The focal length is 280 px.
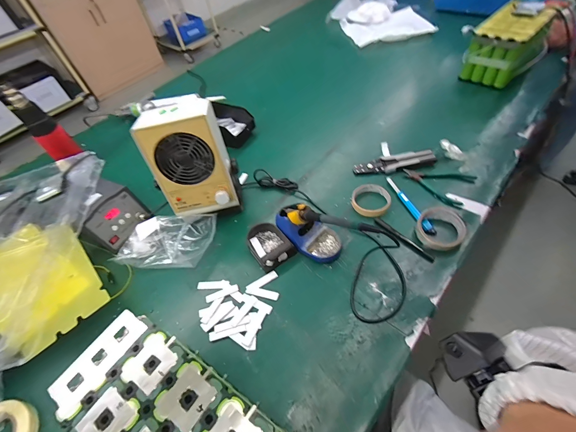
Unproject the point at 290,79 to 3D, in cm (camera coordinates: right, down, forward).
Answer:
(0.8, -44.0, 91.1)

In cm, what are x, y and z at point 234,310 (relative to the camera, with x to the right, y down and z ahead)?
(-9.9, 17.7, 53.1)

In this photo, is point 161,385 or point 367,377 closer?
point 161,385

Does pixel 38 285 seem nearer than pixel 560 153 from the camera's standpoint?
Yes

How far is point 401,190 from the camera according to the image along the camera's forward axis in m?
0.646

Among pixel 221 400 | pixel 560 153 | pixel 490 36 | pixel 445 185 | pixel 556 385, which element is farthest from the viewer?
pixel 560 153

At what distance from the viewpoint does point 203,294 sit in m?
0.561

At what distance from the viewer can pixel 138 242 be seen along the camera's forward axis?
0.647m

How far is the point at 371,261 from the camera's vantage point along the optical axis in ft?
1.814

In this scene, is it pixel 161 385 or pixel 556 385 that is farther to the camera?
pixel 161 385

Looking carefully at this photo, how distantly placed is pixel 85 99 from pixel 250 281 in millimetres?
2559

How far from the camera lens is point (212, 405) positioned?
12.64 inches

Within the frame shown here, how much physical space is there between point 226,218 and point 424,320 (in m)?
0.459

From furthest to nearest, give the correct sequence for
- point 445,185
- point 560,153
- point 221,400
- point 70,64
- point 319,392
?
point 70,64
point 560,153
point 445,185
point 319,392
point 221,400

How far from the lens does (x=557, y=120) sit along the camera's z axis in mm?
1215

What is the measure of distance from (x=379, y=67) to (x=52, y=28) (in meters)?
2.410

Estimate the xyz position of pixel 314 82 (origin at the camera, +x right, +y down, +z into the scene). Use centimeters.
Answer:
(8.1, -40.9, 87.1)

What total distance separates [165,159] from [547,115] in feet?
4.945

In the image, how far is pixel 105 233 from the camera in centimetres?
63.8

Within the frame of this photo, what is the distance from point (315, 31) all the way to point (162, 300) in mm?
1219

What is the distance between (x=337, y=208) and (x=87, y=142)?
878 millimetres

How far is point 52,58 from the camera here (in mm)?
2115

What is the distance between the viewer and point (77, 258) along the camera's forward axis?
536 mm
